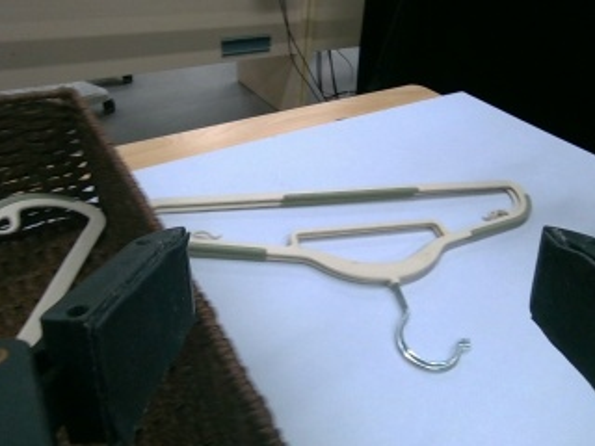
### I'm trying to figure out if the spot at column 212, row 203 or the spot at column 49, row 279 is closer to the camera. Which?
spot at column 49, row 279

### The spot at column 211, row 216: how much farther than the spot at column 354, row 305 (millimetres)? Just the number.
72

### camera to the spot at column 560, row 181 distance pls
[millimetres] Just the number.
488

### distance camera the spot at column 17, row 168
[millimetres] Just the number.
319

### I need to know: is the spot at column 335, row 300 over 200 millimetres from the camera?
yes

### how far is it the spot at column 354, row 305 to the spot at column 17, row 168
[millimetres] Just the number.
280

